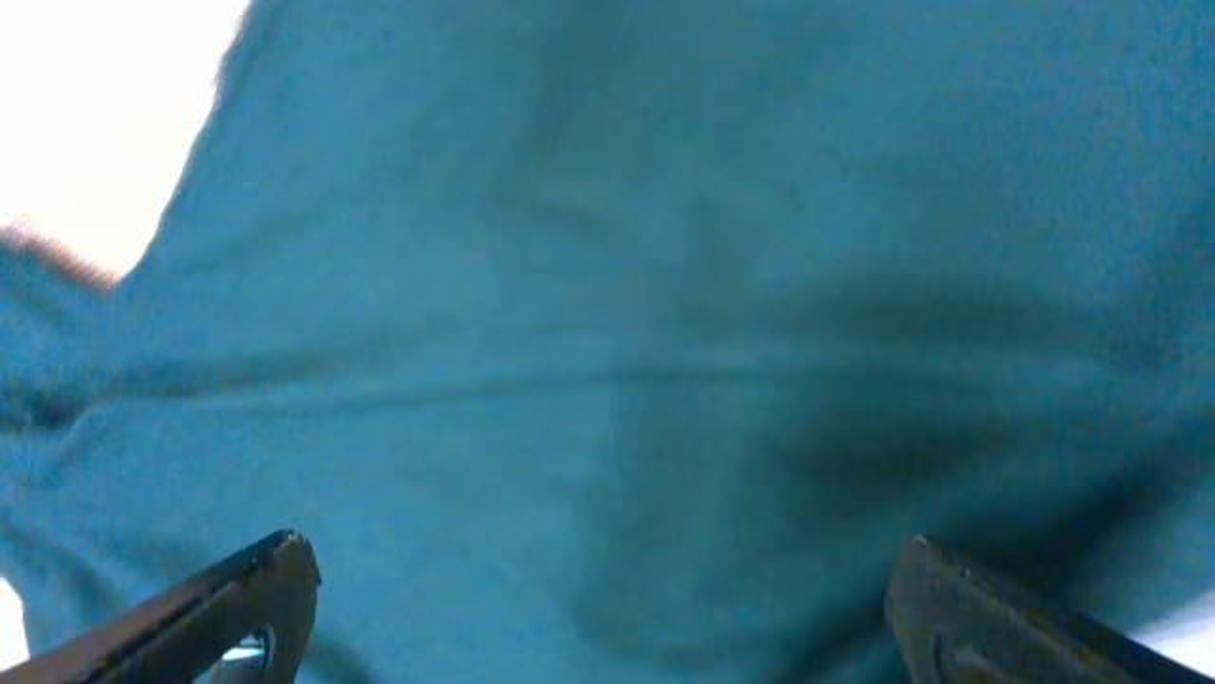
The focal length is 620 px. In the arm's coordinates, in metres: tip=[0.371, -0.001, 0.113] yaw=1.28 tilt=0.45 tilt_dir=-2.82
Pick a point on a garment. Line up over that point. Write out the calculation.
Garment: at (642, 301)
Going straight down, the gripper lands at: (700, 419)
Offset right in the picture ≈ -0.021 m
Offset up in the picture ≈ 0.041 m
Picture right, in the arm's axes = (cos(yaw), sin(yaw)) = (cos(1.28), sin(1.28)) = (0.287, 0.958)
Picture up, in the arm's axes = (-sin(yaw), cos(yaw)) = (-0.958, 0.287)
Move = offset right × picture right + offset up × picture up = -0.021 × (0.287, 0.958) + 0.041 × (-0.958, 0.287) = (-0.045, -0.008) m
New position = tip + move = (0.371, -0.001) + (-0.045, -0.008) = (0.326, -0.009) m
Length of the move = √((-0.045)² + (-0.008)²) = 0.046 m
Lined up already (within 0.02 m)? 0.046 ≥ 0.02, so no
